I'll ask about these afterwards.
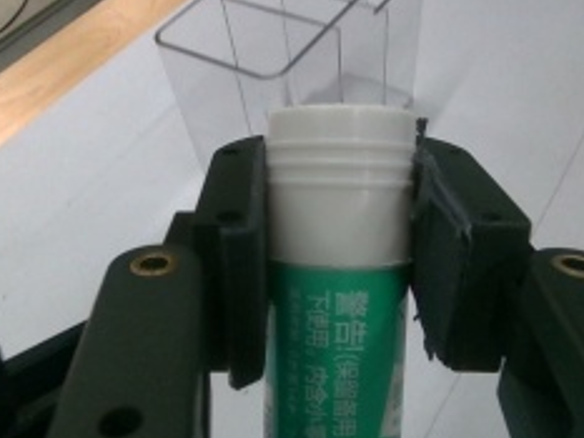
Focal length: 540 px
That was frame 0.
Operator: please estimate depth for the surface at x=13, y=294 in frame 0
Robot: The camera depth at the surface at x=13, y=294 in frame 0 is 26.8cm.
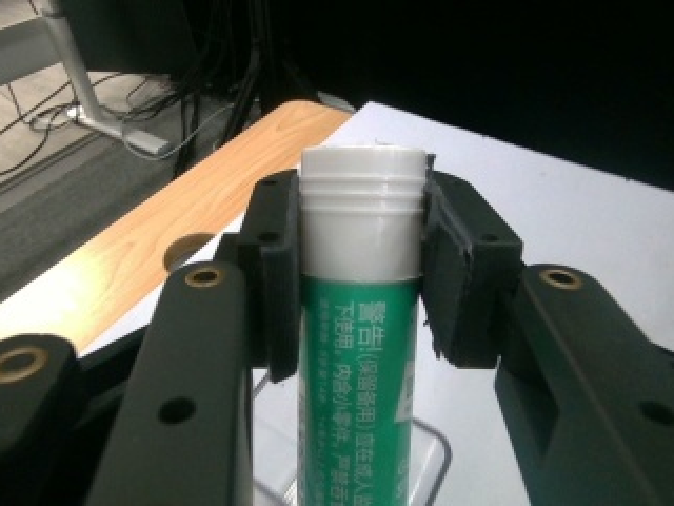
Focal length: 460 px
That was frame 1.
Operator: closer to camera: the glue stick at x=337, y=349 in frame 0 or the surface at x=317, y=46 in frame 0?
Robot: Of the glue stick at x=337, y=349 in frame 0 and the surface at x=317, y=46 in frame 0, the camera is closer to the glue stick at x=337, y=349 in frame 0.
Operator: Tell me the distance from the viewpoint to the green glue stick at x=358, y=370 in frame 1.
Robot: The estimated depth of the green glue stick at x=358, y=370 in frame 1 from the camera is 9.7cm.
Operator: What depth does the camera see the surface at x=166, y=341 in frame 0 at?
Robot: The camera's distance to the surface at x=166, y=341 in frame 0 comes out to 6.4cm.
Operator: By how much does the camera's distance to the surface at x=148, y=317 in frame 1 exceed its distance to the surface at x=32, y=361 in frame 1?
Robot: The distance from the camera to the surface at x=148, y=317 in frame 1 exceeds that to the surface at x=32, y=361 in frame 1 by 22.0cm.
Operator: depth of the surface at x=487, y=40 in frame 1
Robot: The camera is separated from the surface at x=487, y=40 in frame 1 by 95.3cm.
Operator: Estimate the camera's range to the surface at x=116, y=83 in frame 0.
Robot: From the lens, the surface at x=116, y=83 in frame 0 is about 36.5cm away.
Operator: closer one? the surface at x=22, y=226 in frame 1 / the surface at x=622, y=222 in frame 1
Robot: Measured from the camera, the closer of the surface at x=22, y=226 in frame 1 and the surface at x=622, y=222 in frame 1 is the surface at x=622, y=222 in frame 1.
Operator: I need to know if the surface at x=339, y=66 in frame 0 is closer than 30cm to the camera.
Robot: Yes.
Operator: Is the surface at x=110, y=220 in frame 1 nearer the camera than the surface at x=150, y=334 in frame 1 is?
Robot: No.
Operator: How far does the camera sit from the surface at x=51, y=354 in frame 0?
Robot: Along the camera's viewing axis, the surface at x=51, y=354 in frame 0 is 7.7cm out.
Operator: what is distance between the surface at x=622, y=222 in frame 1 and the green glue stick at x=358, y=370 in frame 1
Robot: The 3D distance between the surface at x=622, y=222 in frame 1 and the green glue stick at x=358, y=370 in frame 1 comes to 33.8cm.
